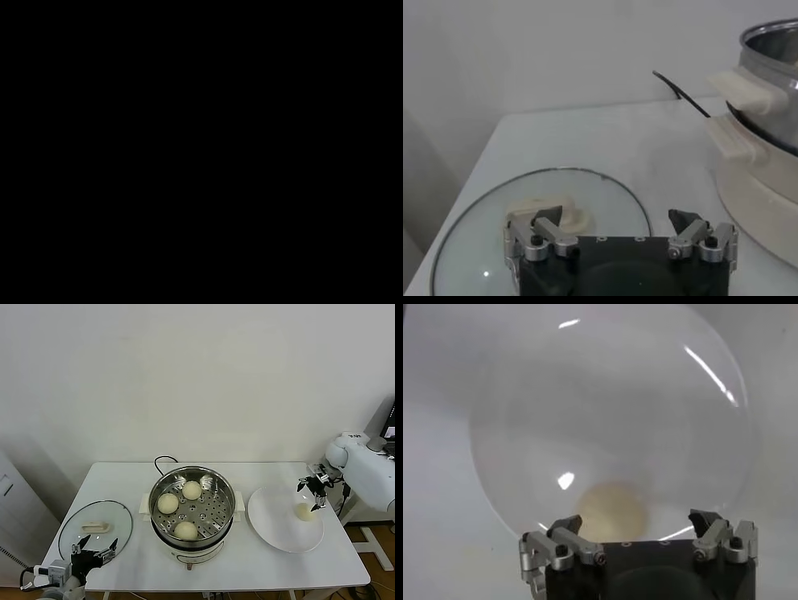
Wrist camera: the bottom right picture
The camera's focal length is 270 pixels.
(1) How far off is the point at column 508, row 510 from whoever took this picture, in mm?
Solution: ~309 mm.
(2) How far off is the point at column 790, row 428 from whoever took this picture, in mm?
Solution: ~318 mm.
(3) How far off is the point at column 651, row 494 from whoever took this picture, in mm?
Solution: ~311 mm.
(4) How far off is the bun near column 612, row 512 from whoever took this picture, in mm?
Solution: ~306 mm.
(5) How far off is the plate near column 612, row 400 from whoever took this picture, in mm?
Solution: ~310 mm.
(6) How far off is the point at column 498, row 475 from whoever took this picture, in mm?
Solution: ~308 mm.
